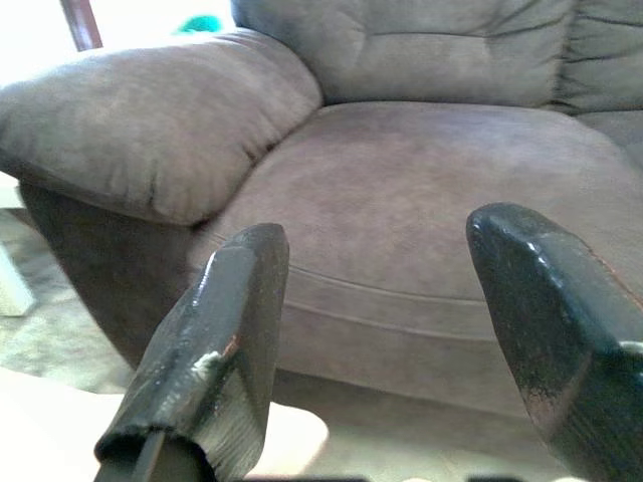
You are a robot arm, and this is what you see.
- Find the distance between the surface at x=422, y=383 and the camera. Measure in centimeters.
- 43.0 cm
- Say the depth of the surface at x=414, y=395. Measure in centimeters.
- 44.6 cm
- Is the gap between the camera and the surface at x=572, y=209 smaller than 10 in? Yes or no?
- no
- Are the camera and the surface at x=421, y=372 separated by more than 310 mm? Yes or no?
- yes
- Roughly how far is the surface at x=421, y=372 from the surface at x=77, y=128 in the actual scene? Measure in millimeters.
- 413 mm
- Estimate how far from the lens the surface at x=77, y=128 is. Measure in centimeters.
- 37.1 cm
